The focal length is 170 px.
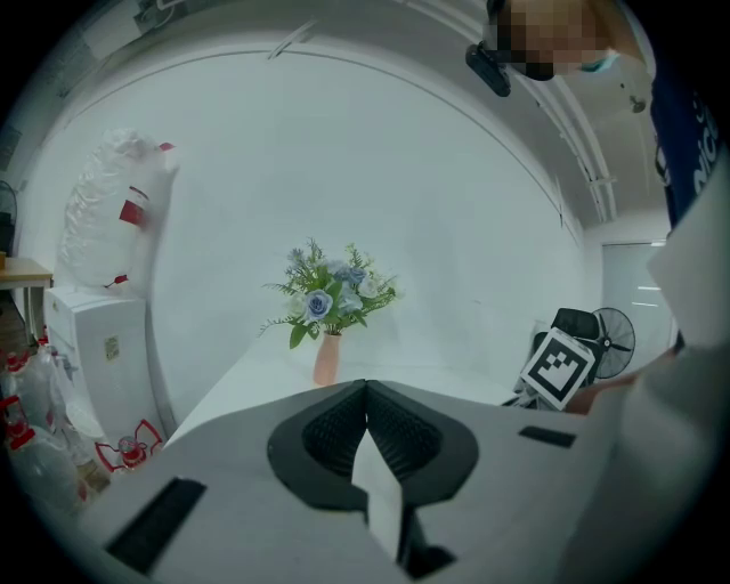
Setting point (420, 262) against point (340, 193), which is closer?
point (340, 193)

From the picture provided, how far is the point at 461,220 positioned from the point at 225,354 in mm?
1020

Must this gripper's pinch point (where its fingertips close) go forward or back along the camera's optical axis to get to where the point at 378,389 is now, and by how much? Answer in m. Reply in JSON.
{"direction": "back", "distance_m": 0.018}

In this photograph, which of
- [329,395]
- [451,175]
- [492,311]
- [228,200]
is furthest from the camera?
[492,311]

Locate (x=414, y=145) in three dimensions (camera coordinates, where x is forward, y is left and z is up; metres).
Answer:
(0.577, -0.209, 0.625)

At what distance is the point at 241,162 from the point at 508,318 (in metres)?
1.375

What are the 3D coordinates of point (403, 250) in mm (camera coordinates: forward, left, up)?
(583, -134, 152)

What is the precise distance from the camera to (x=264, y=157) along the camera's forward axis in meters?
0.436

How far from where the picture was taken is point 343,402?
0.267ft

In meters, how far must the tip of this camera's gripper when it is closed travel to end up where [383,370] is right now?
0.493

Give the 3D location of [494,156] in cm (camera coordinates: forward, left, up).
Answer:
(72.2, -77.8, 82.4)

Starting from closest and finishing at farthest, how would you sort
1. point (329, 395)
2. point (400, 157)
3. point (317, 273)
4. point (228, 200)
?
point (329, 395), point (317, 273), point (228, 200), point (400, 157)

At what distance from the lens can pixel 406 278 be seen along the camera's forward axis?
0.594 m

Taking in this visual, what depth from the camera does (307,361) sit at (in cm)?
50.5

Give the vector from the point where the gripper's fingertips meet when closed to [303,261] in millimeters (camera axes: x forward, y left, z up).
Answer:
(184, 116, 110)

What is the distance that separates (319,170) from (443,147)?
0.593m

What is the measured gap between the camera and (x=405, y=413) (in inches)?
2.73

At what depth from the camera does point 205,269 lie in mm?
416

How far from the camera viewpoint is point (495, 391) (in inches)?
18.60

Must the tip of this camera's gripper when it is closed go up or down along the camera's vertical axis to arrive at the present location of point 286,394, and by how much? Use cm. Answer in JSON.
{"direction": "down", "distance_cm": 16.2}

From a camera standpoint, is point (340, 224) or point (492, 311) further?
point (492, 311)

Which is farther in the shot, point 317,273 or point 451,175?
point 451,175

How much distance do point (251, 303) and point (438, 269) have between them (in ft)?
2.157

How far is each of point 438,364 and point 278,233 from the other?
76.3 cm

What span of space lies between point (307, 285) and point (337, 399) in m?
0.263

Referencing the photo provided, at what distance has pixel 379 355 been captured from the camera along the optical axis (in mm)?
583

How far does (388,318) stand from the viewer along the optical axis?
0.584m
